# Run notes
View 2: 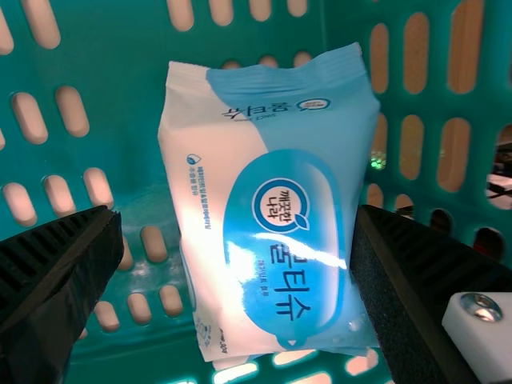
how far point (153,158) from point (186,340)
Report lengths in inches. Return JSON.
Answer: {"value_in": 4.1}
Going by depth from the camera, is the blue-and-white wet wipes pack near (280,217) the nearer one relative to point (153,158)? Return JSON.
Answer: {"value": true}
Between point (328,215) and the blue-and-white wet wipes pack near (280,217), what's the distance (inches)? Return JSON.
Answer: {"value_in": 0.7}
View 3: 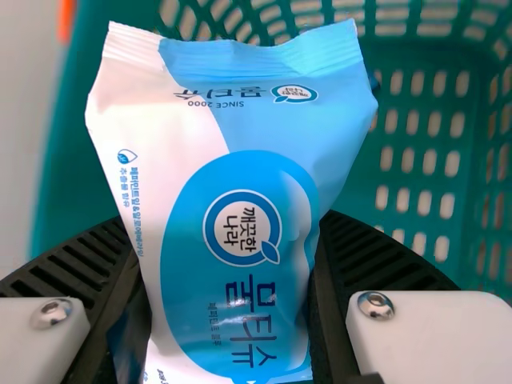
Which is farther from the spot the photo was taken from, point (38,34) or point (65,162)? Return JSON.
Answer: {"value": "point (38,34)"}
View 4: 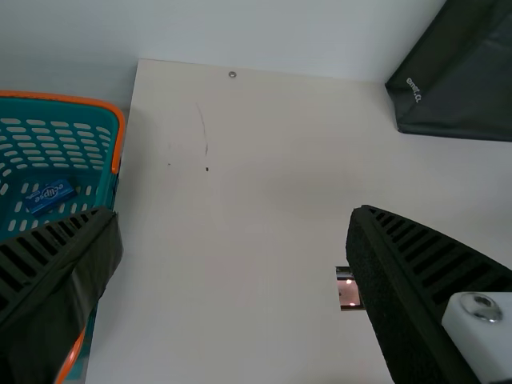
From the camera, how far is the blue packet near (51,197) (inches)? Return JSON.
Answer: {"value_in": 20.9}
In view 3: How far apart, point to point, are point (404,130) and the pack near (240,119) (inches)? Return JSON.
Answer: {"value_in": 9.7}
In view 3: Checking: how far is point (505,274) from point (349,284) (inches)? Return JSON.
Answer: {"value_in": 7.5}
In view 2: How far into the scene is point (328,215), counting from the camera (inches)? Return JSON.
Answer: {"value_in": 4.3}
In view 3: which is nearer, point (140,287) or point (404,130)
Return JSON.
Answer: {"value": "point (140,287)"}
